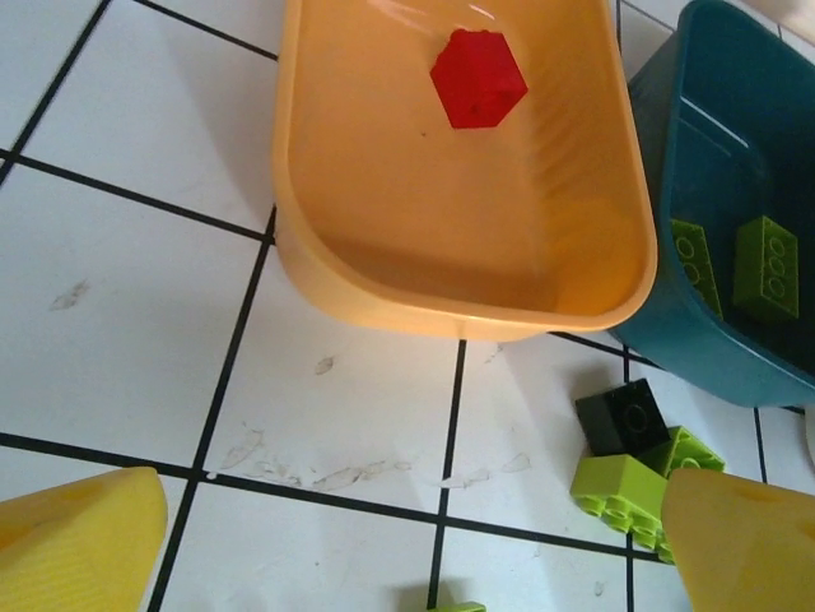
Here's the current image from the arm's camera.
If the loose lime brick @ x=620, y=491 were shoved to the right across the picture, would it head toward the edge or the middle? the edge
Taking x to grow rightward, would the offset dx = x_object - x_centre for the black brick @ x=622, y=416 be positive or negative? positive
